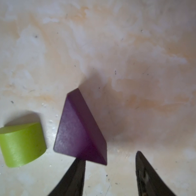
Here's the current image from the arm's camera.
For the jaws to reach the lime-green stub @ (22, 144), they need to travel 7 cm to the left, 1 cm up and 0 cm forward.
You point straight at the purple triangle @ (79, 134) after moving 2 cm to the left and 3 cm up.
